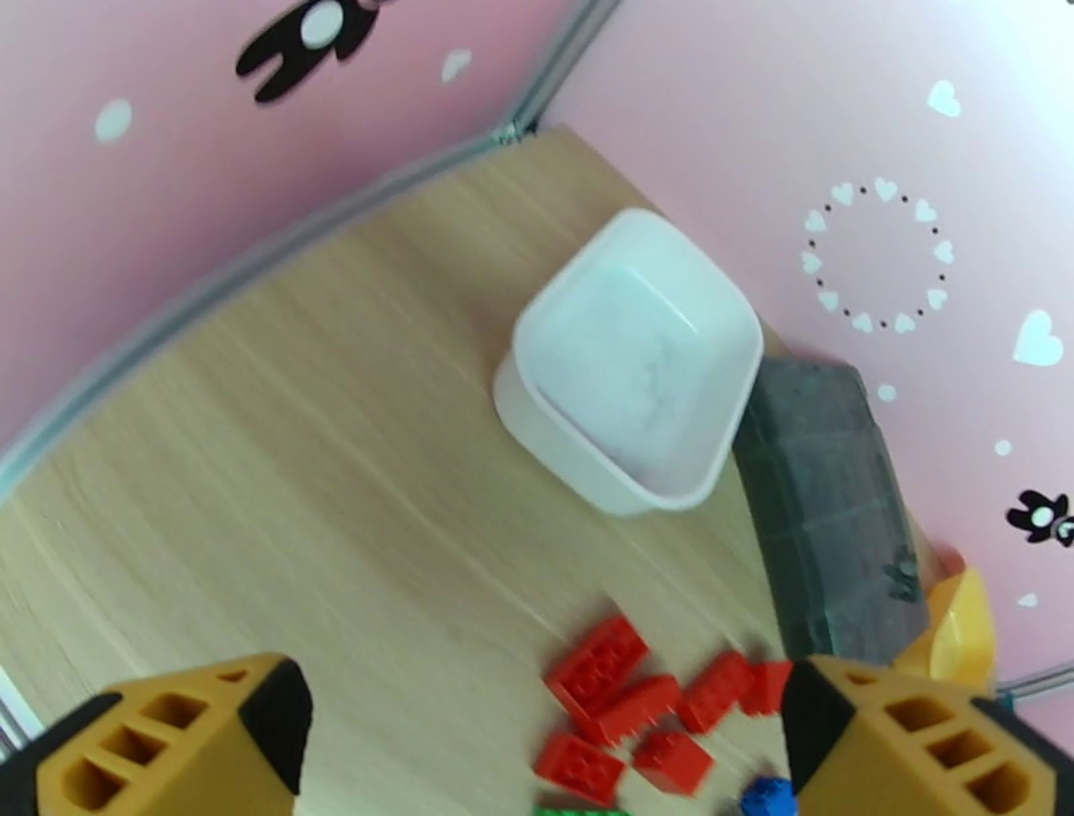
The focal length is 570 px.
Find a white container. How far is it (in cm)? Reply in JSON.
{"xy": [624, 377], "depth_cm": 44.6}
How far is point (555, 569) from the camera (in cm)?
35.4
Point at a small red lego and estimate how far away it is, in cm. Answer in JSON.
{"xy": [587, 772], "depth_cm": 28.2}
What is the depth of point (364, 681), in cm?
27.2
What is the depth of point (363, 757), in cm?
25.2
